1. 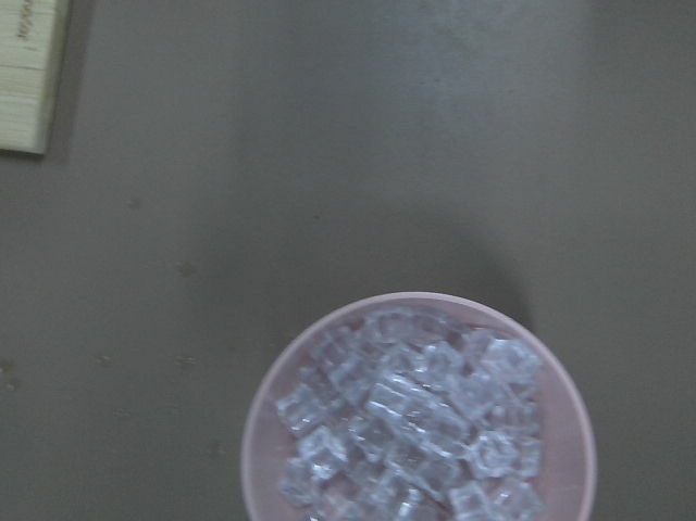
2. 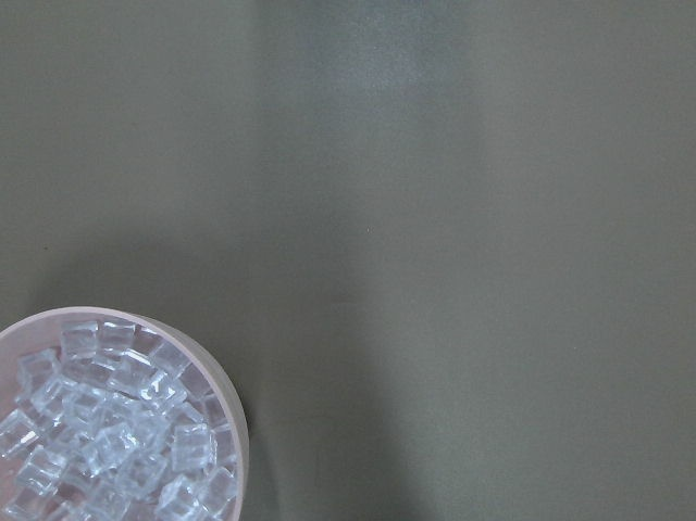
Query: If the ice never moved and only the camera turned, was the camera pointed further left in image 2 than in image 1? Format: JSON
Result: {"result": "no"}
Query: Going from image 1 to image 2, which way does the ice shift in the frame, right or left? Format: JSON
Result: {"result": "left"}
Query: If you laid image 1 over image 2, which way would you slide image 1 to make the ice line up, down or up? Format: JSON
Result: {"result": "up"}
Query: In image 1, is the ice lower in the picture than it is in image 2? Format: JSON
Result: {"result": "yes"}
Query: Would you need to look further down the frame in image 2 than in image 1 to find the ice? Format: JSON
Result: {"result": "no"}
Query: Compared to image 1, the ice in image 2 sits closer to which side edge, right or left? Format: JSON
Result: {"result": "left"}
